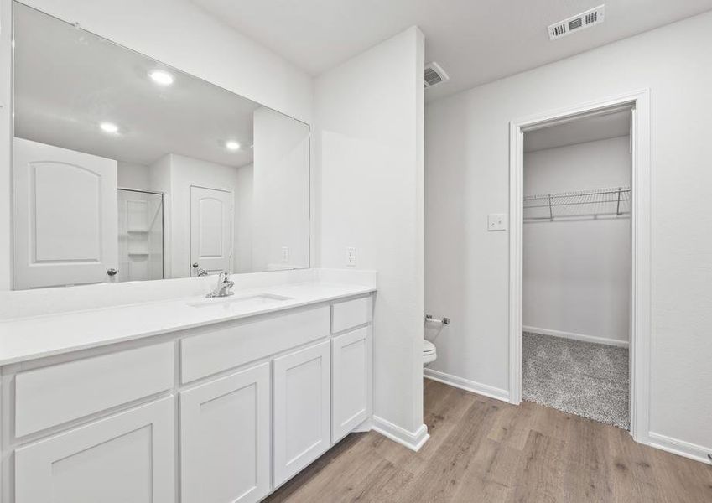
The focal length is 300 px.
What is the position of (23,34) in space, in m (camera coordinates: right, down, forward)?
(-1.27, -0.83, 1.15)

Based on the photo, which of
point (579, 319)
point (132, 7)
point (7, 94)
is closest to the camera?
point (7, 94)

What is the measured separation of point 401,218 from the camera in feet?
5.92

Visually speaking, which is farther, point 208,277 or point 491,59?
point 491,59

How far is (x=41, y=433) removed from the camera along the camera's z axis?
31.3 inches

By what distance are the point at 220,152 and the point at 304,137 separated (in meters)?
0.66

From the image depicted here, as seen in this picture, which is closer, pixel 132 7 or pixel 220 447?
pixel 220 447

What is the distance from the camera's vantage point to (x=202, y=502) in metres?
1.09

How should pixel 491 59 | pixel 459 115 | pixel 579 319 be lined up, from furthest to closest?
pixel 579 319 → pixel 459 115 → pixel 491 59

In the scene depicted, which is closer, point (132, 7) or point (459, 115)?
point (132, 7)

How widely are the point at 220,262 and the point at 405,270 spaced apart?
1.08 m

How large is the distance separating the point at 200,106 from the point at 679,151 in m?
2.66

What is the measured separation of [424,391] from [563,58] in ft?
8.42

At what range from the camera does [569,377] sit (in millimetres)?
2588

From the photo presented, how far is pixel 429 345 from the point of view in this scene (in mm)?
2279

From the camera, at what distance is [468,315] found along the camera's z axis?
7.93ft

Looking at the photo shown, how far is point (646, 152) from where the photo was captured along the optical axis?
1.75 meters

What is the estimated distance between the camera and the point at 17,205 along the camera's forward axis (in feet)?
3.69

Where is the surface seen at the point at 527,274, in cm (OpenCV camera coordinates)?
(229, 31, 402)

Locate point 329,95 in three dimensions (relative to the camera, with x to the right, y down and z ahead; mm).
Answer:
(-194, -1131, 2184)

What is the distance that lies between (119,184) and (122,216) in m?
0.15

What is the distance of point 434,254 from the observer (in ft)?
8.55

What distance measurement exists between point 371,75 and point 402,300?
56.5 inches
